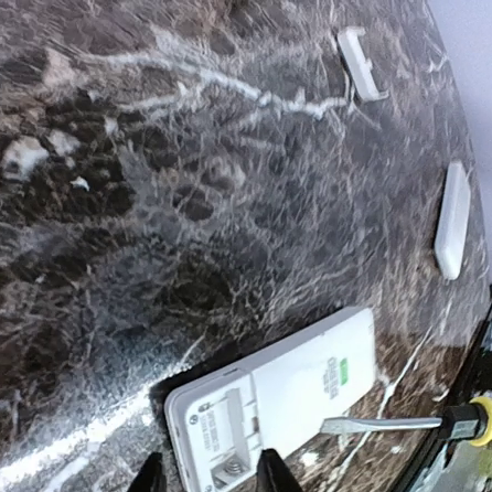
Exercise: find the lateral displacement from the fingertips to the yellow-handled screwdriver. Tell me briefly. Best guess: 10.0 centimeters to the right.
